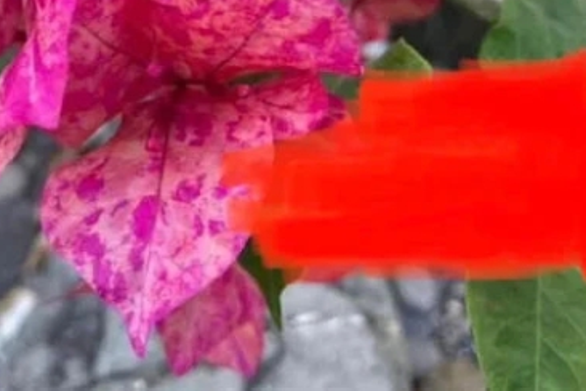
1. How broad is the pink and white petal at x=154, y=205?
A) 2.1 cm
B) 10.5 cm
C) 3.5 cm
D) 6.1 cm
C
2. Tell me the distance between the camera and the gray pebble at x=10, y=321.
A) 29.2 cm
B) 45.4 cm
B
